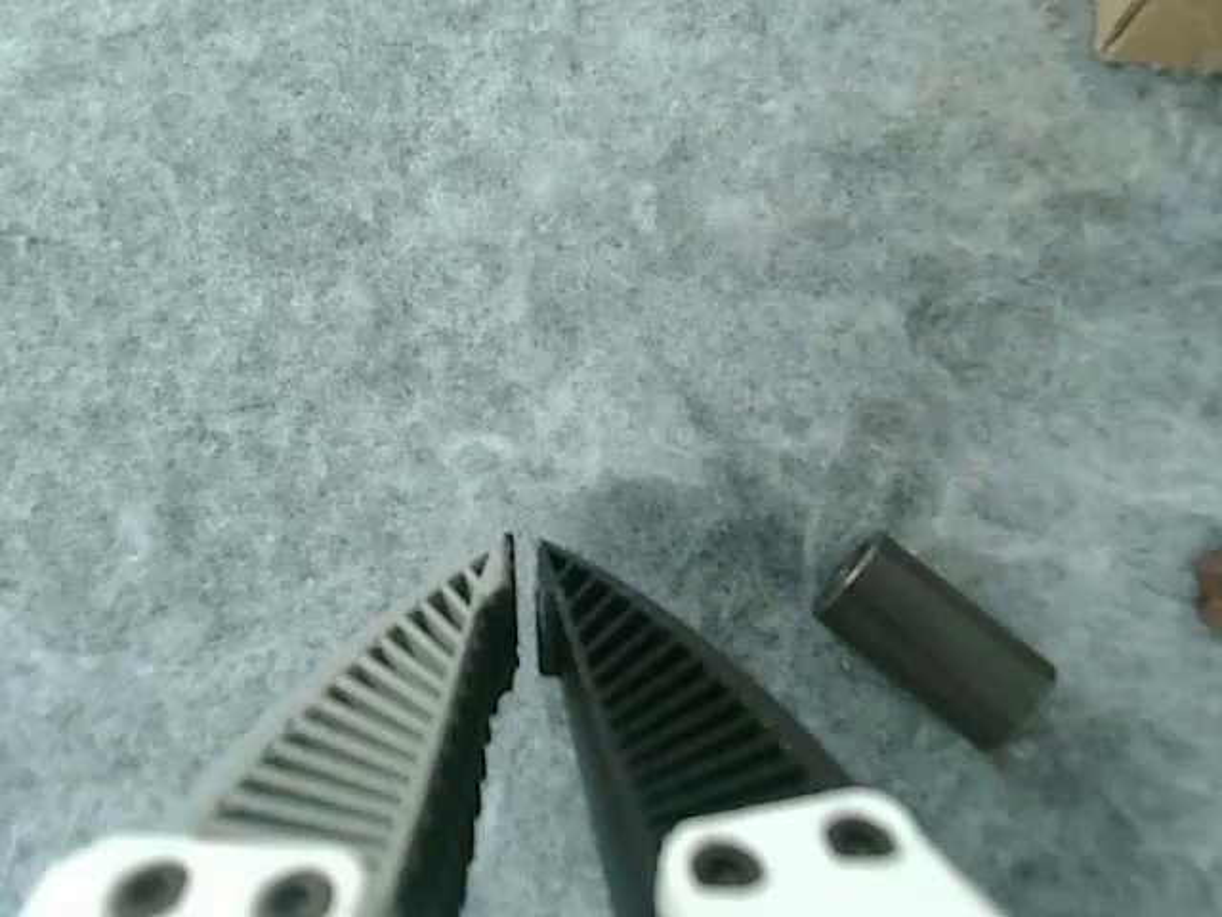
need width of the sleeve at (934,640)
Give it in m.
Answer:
Approximately 0.016 m.
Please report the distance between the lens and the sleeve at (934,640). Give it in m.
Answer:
0.126 m or so.
